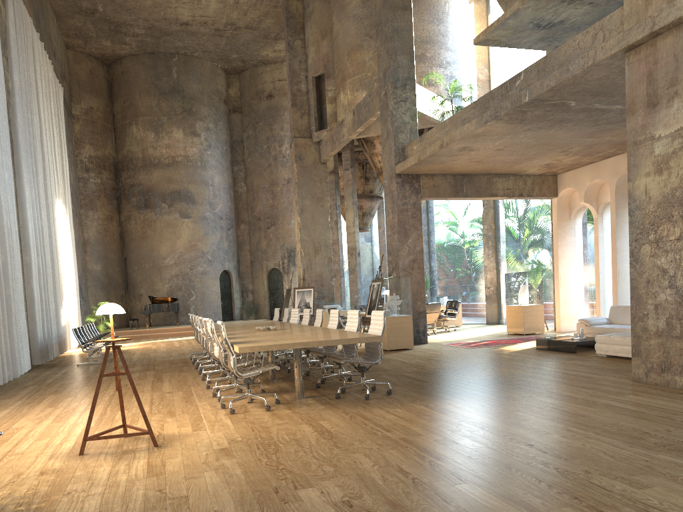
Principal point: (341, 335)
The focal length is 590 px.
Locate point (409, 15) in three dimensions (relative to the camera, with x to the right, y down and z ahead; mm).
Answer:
(1514, -7078, 12977)

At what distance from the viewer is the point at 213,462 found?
4554mm

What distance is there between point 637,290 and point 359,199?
52.3 ft

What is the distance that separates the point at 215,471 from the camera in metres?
4.32

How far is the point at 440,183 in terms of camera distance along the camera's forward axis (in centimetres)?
1339

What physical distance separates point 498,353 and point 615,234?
4.29 metres

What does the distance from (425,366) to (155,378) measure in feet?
15.0

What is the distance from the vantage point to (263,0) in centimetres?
2032

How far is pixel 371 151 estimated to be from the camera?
17.7 meters

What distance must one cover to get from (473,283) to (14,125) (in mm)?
30443

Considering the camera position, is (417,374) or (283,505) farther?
(417,374)

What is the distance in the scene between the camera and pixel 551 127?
9.89m

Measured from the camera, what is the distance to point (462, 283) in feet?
130

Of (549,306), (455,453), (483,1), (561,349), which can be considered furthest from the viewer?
(549,306)

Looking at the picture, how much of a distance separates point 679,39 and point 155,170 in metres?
21.7

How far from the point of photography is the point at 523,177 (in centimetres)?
1402

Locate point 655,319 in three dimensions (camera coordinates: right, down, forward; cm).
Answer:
(359, -19, 670)

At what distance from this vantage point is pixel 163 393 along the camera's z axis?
8209mm

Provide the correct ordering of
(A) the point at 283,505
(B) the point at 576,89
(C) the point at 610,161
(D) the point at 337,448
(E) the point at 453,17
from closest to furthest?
(A) the point at 283,505
(D) the point at 337,448
(B) the point at 576,89
(C) the point at 610,161
(E) the point at 453,17

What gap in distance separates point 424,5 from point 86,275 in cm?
1629

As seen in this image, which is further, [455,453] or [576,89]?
[576,89]

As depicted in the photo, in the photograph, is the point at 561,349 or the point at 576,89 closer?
the point at 576,89

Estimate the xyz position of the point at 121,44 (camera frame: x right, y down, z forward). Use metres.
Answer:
(-8.69, -11.47, 23.10)
